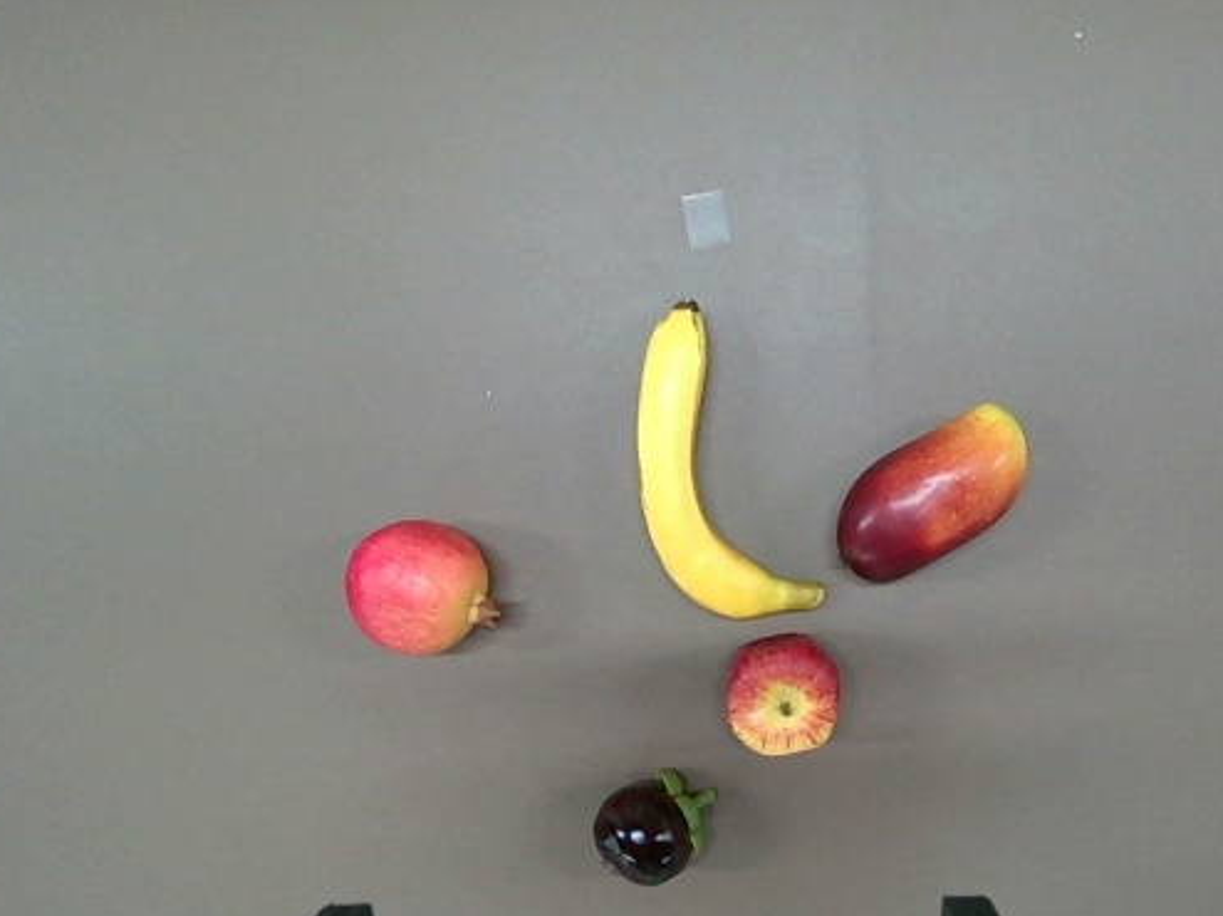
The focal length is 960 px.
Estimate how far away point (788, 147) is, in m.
0.54
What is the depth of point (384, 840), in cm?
61.4
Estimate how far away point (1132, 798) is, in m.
0.59
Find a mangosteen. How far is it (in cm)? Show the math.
Pixel: (649, 828)
Endpoints: (626, 877), (678, 773)
Span in pixels = √((678 - 626)² + (877 - 773)²) = 116 px
True span ≈ 6.8 cm
Depth = focal length × true span / span in pixels = 960 × 6.8 / 116 = 56.3 cm
